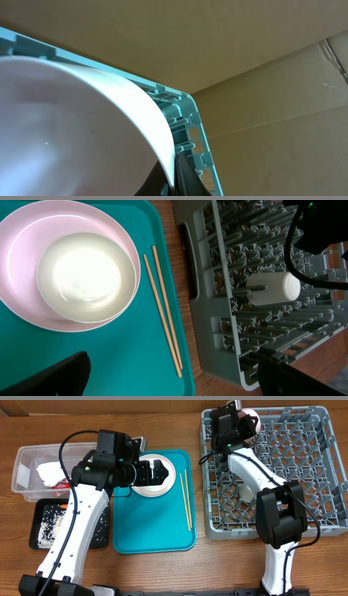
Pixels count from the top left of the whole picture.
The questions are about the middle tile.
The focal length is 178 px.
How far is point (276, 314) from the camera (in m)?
0.448
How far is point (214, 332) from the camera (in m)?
0.319
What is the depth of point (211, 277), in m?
0.312
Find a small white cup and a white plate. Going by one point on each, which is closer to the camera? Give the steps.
Small white cup: pixel (275, 289), depth ≈ 34.5 cm
White plate: pixel (22, 265), depth ≈ 22.8 cm
Comparison: 22.8 < 34.5
Closer to the camera: white plate
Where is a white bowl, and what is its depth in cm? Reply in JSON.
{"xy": [86, 276], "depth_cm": 26.6}
